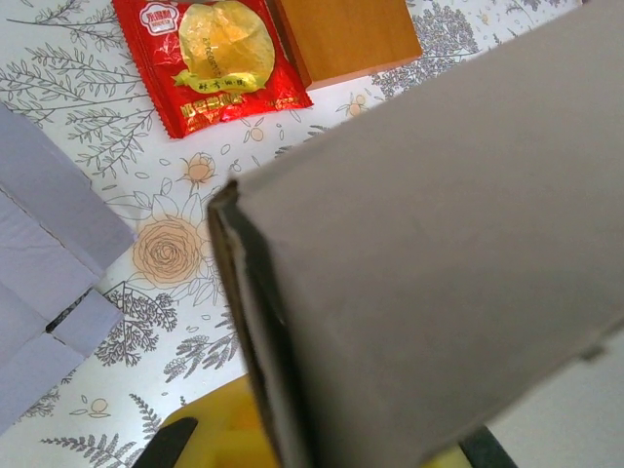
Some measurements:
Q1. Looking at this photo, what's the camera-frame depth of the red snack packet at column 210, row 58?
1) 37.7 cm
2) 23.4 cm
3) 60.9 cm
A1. 2

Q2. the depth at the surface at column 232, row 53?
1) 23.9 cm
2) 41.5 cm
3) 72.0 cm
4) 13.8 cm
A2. 1

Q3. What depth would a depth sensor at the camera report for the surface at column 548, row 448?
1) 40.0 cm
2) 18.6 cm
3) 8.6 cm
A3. 1

